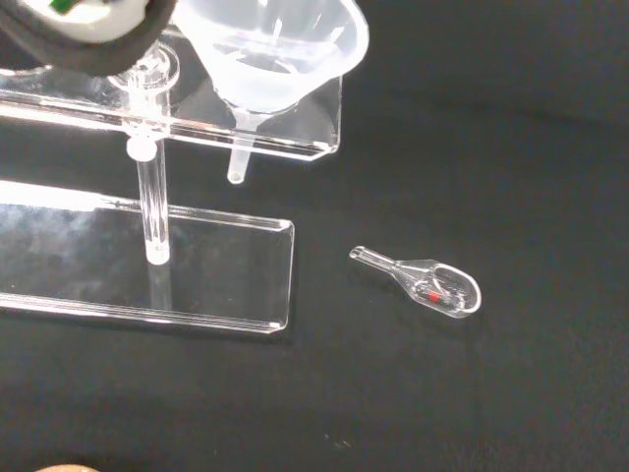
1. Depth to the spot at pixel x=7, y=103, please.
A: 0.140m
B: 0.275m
B
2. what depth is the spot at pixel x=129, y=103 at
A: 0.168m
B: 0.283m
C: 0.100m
B
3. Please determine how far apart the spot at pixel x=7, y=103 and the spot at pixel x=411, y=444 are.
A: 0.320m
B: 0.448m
A
